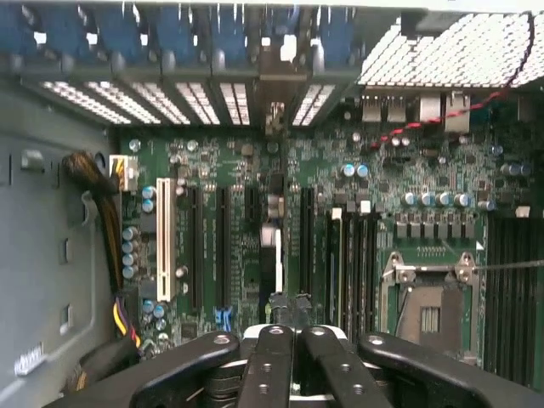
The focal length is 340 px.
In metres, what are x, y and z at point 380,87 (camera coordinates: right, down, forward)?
(0.070, -0.077, 0.213)

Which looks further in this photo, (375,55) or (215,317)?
(215,317)

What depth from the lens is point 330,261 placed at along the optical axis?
249 millimetres

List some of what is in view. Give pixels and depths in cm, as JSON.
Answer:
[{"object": "gpu", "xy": [273, 212], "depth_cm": 19.0}]

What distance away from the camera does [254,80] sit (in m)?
0.144

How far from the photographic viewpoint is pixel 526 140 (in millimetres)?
253

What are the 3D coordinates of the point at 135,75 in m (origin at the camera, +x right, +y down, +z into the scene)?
(-0.057, -0.055, 0.139)

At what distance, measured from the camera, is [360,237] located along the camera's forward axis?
0.246m

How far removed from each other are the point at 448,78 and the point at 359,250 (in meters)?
0.126

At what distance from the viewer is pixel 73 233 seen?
195 millimetres

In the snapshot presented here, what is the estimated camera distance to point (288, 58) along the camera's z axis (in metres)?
0.137

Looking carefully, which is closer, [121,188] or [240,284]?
[121,188]

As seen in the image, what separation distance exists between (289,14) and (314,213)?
14.7cm

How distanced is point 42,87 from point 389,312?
0.256 meters

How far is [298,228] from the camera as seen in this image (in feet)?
0.813

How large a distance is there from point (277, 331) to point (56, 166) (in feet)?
0.489

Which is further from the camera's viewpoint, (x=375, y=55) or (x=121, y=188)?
(x=121, y=188)

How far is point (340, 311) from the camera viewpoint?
248 mm
